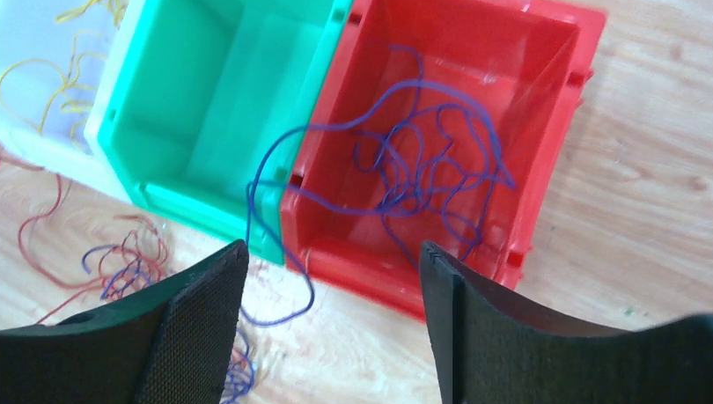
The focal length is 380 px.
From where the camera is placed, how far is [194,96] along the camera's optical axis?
0.270 metres

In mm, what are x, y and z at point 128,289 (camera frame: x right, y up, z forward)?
(-183, -70, 299)

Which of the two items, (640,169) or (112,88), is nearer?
(112,88)

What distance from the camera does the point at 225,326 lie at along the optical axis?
0.117 m

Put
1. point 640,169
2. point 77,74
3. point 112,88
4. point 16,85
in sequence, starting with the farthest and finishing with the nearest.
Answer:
point 77,74 → point 16,85 → point 640,169 → point 112,88

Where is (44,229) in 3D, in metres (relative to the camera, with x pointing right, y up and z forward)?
(-0.267, -0.023, 0.315)

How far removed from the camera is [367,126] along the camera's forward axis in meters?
0.267

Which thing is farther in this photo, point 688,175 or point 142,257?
point 142,257

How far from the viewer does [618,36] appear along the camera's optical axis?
24.6cm

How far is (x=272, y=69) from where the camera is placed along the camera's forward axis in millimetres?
284

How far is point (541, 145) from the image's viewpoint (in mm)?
178

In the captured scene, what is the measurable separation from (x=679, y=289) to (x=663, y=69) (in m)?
0.137

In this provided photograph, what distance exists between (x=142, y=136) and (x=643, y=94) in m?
0.320

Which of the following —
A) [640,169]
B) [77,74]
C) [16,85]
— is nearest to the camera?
[640,169]

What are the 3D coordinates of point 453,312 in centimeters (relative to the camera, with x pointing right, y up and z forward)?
(2.5, -2.9, 9.8)

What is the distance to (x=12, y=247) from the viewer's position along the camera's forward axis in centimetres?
32.0

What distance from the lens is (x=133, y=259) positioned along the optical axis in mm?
299

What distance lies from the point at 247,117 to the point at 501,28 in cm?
18.3

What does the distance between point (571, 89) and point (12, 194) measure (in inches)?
16.92

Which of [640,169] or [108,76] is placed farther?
[640,169]

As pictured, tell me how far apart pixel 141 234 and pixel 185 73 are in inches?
5.29

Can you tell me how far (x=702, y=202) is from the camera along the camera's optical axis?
23.3 centimetres

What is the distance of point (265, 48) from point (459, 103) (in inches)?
5.91
